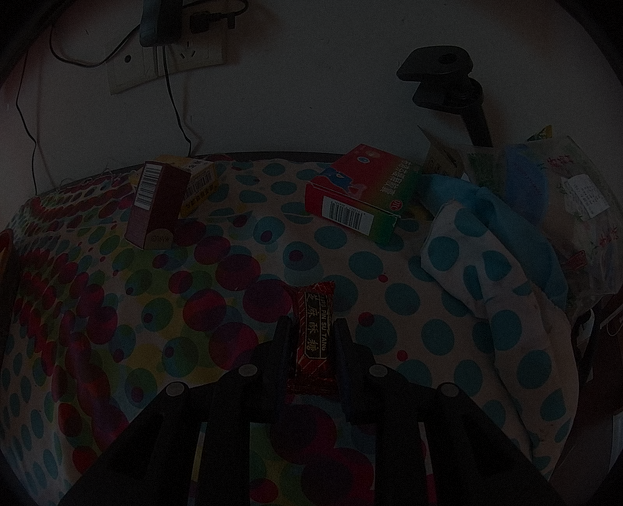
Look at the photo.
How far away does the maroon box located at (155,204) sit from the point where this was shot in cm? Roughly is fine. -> 13
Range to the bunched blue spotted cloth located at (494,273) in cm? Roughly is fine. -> 12
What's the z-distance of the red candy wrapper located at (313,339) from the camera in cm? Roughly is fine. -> 10
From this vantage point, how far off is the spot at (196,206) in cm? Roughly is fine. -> 19
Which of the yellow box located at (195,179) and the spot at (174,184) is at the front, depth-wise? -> spot at (174,184)
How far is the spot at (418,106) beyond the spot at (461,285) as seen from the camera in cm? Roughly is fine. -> 6
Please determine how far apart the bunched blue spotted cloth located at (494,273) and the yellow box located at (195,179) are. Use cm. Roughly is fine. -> 23
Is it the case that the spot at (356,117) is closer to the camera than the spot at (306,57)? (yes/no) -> No.
